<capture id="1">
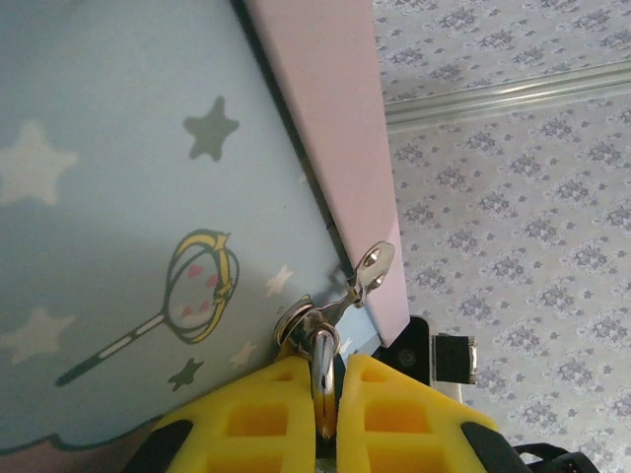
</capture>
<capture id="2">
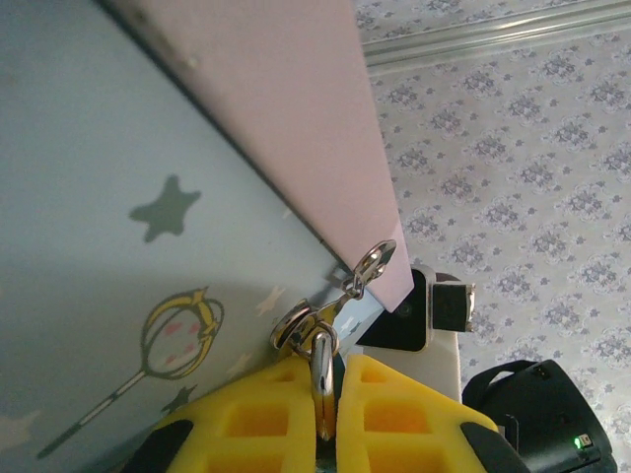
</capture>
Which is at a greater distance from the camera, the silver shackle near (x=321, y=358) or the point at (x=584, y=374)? point at (x=584, y=374)
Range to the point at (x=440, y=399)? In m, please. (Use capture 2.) 0.07
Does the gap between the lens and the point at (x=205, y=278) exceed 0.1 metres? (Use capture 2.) no
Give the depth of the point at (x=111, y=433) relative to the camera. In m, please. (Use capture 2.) 0.06
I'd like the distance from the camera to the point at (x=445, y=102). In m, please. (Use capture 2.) 0.67
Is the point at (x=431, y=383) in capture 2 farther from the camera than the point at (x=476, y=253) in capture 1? no
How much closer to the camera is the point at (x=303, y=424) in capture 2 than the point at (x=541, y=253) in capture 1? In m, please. 0.58
